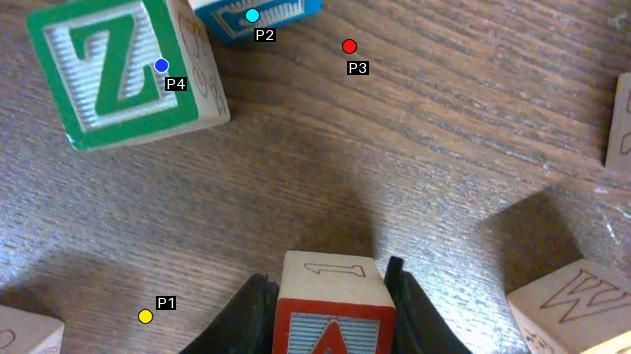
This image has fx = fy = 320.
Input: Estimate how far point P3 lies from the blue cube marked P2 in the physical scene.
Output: 3.2 cm
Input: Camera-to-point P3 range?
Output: 9.8 cm
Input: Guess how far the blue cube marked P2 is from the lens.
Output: 8.0 cm
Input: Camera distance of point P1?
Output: 11.1 cm
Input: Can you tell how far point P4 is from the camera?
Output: 6.8 cm
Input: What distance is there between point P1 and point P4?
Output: 8.9 cm
